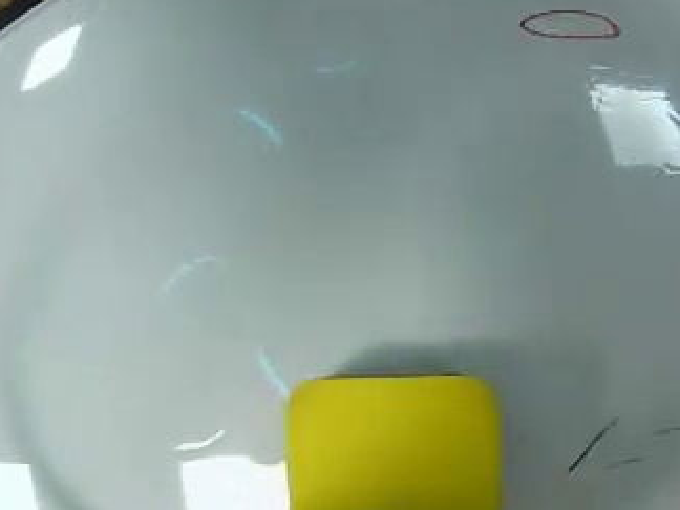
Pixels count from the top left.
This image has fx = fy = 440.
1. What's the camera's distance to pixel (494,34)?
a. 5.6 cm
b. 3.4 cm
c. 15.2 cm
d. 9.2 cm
c. 15.2 cm
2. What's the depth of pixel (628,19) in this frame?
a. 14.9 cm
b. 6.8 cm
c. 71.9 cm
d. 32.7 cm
a. 14.9 cm
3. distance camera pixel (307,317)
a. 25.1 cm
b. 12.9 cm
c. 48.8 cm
b. 12.9 cm
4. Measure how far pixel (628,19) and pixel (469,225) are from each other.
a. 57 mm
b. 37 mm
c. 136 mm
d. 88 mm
c. 136 mm
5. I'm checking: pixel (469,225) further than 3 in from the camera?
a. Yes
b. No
a. Yes
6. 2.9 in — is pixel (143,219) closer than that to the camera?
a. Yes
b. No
b. No
